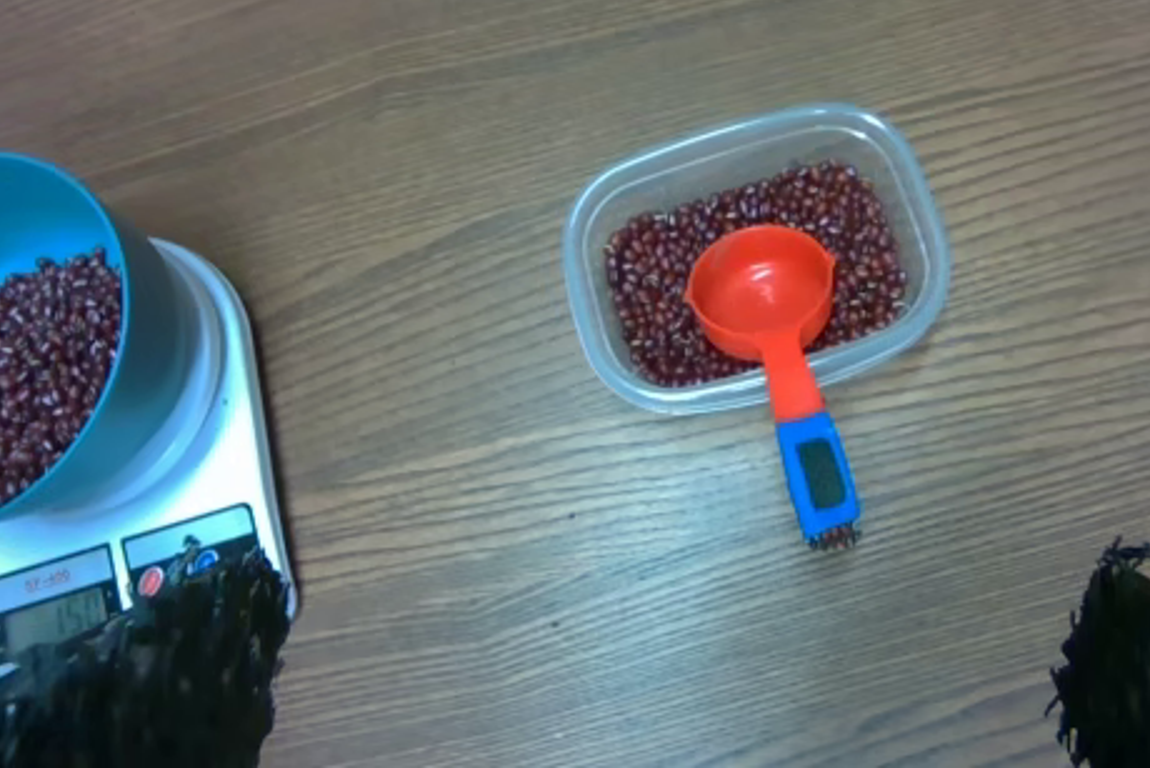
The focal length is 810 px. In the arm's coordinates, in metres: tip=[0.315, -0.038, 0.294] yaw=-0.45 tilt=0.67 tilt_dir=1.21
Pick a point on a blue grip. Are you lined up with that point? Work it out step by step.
Blue grip: pixel (808, 439)
Going straight down, the gripper lands at: (738, 539)
Gap right in the image: about 0.029 m
Gap up in the image: about 0.039 m
Image right, in the arm's axes = (cos(yaw), sin(yaw)) = (cos(-0.45), sin(-0.45)) = (0.900, -0.435)
Image up, in the arm's axes = (-sin(yaw), cos(yaw)) = (0.435, 0.900)
Move = gap right * image right + gap up * image up = 0.029 * (0.900, -0.435) + 0.039 * (0.435, 0.900) = (0.043, 0.022) m
New position = tip + move = (0.315, -0.038) + (0.043, 0.022) = (0.358, -0.016) m
Distance to move = sqrt(0.043^2 + 0.022^2) = 0.048 m
Lined up (within 0.02 m)? 0.048 >= 0.02, so no
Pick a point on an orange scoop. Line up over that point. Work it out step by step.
Orange scoop: pixel (758, 293)
Going straight down, the gripper lands at: (738, 539)
Gap right in the image: about 0.011 m
Gap up in the image: about 0.112 m
Image right, in the arm's axes = (cos(yaw), sin(yaw)) = (cos(-0.45), sin(-0.45)) = (0.900, -0.435)
Image up, in the arm's axes = (-sin(yaw), cos(yaw)) = (0.435, 0.900)
Move = gap right * image right + gap up * image up = 0.011 * (0.900, -0.435) + 0.112 * (0.435, 0.900) = (0.059, 0.096) m
New position = tip + move = (0.315, -0.038) + (0.059, 0.096) = (0.374, 0.058) m
Distance to move = sqrt(0.059^2 + 0.096^2) = 0.113 m
Lined up to begin with (within 0.02 m)? 0.113 >= 0.02, so no
